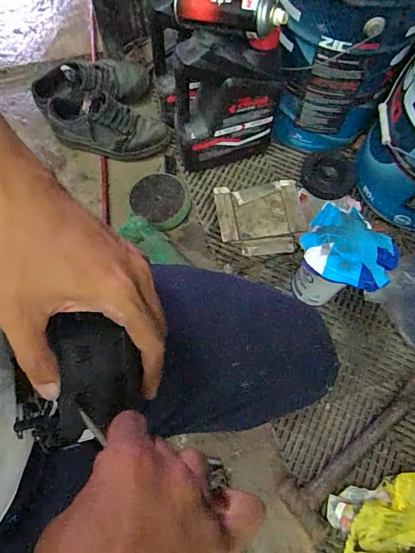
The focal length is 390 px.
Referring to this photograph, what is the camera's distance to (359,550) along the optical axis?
24.39 inches

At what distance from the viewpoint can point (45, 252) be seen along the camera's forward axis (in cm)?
24.8

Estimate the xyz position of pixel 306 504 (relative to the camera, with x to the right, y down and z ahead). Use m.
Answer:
(0.162, 0.374, 0.641)

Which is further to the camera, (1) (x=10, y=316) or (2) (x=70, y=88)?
(2) (x=70, y=88)

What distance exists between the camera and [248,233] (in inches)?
33.00

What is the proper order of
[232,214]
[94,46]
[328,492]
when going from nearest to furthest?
[328,492] < [232,214] < [94,46]

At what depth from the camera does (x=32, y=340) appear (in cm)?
24.7

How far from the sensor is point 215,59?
66.5cm

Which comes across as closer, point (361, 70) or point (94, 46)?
point (361, 70)

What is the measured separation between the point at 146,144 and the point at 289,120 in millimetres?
323

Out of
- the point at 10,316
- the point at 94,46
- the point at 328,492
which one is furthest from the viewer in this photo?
the point at 94,46

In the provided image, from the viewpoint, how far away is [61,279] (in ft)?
0.816

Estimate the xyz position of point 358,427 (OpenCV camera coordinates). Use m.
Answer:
(0.272, 0.273, 0.706)

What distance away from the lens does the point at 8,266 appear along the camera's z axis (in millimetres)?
242

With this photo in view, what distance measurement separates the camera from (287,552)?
25.58 inches

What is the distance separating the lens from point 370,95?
30.59 inches

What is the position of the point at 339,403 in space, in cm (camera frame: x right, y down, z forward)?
(24.4, 23.5, 72.6)

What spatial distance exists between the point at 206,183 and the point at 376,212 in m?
0.381

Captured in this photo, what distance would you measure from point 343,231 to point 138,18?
76.9cm

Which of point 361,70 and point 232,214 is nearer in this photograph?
point 361,70

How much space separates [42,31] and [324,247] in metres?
1.025

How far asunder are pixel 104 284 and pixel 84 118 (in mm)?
711

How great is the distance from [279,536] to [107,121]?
86.7 centimetres
